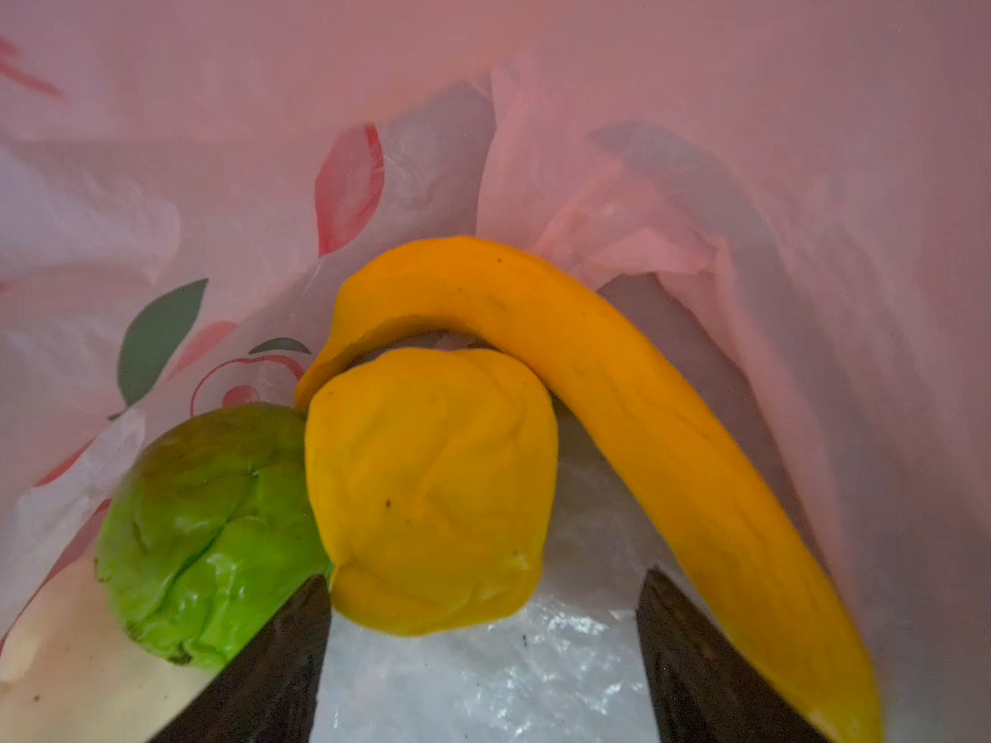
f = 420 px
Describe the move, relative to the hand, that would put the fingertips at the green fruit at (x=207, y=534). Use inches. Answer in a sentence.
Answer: My fingers reach the green fruit at (x=207, y=534) once I move 2.8 inches to the left, 0.0 inches up and 0.7 inches forward.
